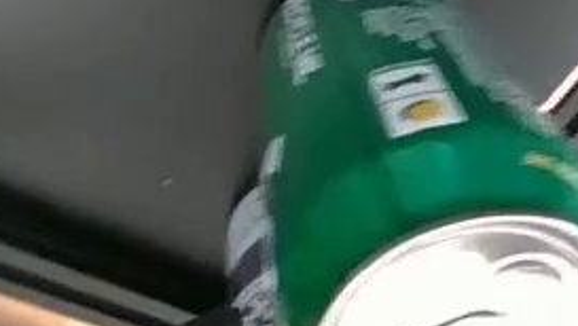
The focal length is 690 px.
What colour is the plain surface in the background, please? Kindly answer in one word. Grey
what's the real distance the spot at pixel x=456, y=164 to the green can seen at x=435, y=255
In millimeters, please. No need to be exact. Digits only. 15
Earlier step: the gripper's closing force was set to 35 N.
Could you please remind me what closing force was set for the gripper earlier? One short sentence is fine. The gripper's closing force was set to 35 N.
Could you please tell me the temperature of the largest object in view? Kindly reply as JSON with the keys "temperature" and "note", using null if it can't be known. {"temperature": null, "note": "The temperature can't be told from the photo."}
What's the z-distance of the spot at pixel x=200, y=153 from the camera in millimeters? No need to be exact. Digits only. 234
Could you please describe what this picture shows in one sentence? A blurry close-up shows a green drink can with a silvery top, tilted in front of a plain grey surface.
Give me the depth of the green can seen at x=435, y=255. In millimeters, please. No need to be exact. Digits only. 101
